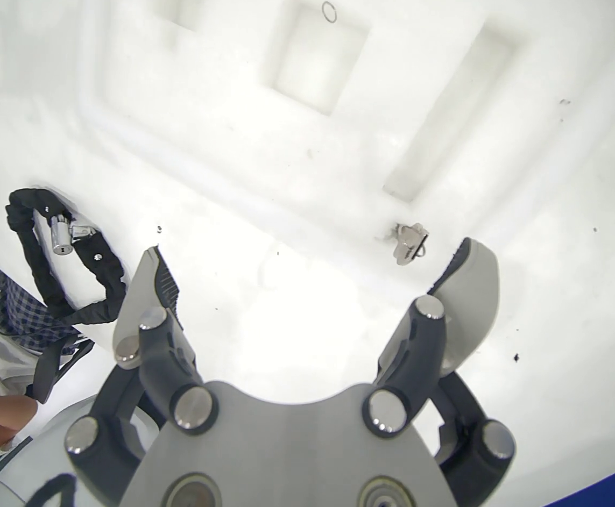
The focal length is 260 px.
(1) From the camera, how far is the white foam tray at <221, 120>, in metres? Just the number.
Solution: 0.160
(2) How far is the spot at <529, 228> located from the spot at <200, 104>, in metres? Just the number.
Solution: 0.234
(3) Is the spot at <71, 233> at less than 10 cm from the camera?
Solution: No.
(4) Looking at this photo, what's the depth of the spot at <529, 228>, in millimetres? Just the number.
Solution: 169
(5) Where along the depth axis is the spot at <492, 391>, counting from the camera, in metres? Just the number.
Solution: 0.236
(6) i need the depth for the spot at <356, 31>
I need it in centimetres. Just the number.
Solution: 12.3
